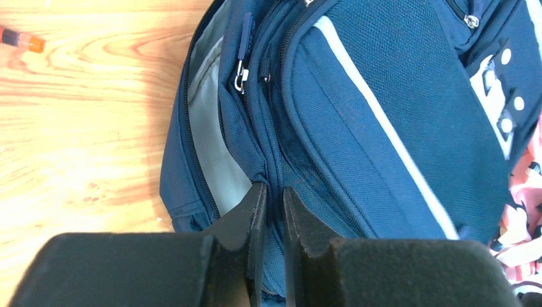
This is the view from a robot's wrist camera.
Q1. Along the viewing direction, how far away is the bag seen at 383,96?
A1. about 0.18 m

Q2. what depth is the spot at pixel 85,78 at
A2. about 0.20 m

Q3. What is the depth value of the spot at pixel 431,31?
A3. about 0.19 m

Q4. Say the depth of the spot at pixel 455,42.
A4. about 0.23 m

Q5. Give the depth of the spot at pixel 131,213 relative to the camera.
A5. about 0.22 m

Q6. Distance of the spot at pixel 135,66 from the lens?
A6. about 0.21 m

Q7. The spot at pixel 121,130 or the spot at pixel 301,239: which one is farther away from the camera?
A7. the spot at pixel 121,130

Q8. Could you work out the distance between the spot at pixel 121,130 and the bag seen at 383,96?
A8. about 0.19 m

